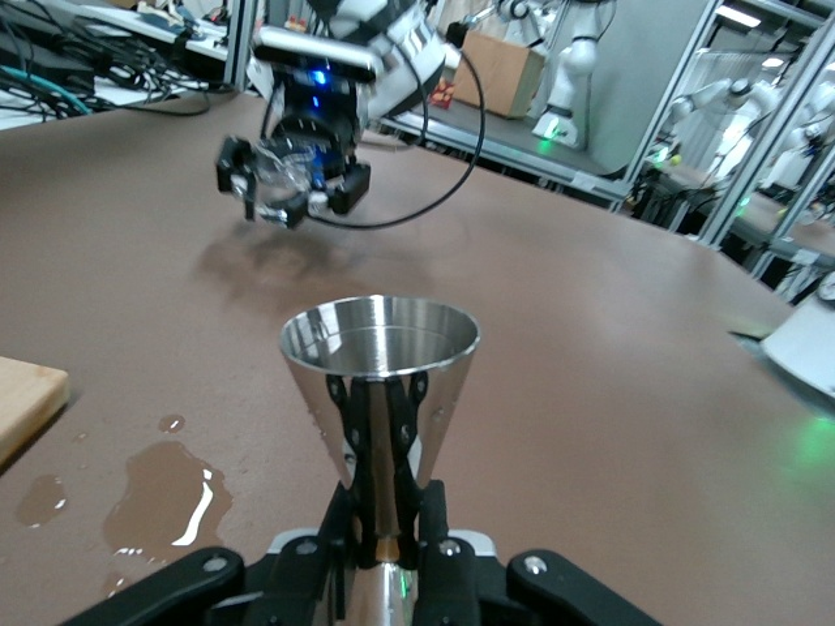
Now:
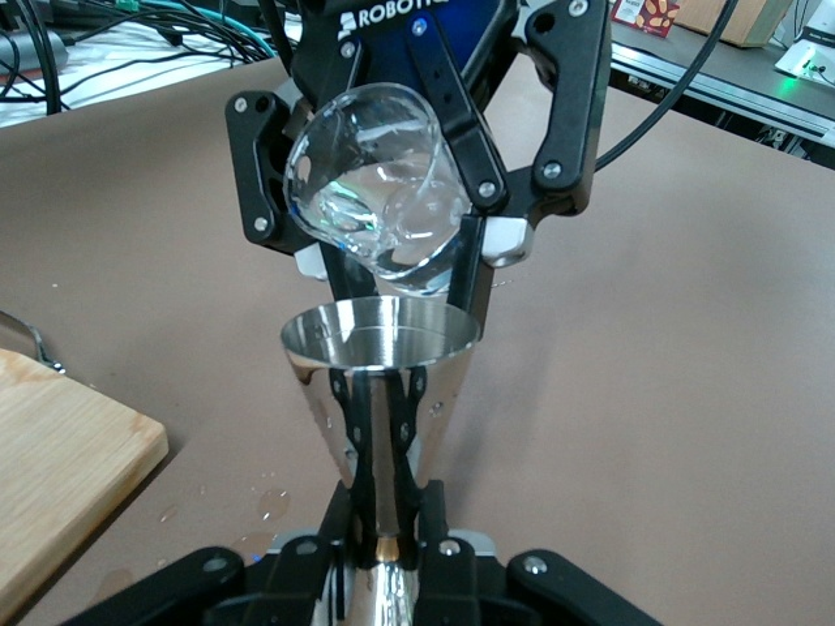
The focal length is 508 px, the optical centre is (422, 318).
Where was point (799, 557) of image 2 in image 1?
[561, 417]
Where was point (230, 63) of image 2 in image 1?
[42, 118]
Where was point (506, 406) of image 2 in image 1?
hidden
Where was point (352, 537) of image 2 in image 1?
on the gripper
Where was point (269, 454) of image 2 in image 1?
[161, 394]
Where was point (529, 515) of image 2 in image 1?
hidden
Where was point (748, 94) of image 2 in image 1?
[518, 152]
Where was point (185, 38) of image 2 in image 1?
out of view
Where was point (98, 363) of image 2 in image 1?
out of view
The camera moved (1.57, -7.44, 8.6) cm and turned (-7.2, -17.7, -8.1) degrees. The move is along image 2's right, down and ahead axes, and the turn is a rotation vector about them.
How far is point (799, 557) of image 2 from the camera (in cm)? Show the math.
Same point in image 1: (561, 417)
Lens distortion: small
With the camera's turn undone = (561, 417) rotated by (7.2, 17.7, 8.1) degrees = (733, 394)
Shift in y = 394 - 557 = -163 px
Pixels from centre = 394 - 318 = 76 px
Depth = (focal length * move down - pixels from centre * move ahead) / shift = (508 * (-7.44) - 76 * 8.6) / (-163) = (-3779.52 - 653.6) / (-163) = -4433.12 / (-163) = 27.2 cm
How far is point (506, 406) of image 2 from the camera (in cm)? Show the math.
Same point in image 1: hidden, so can't triangulate
Depth ~ 30.0 cm
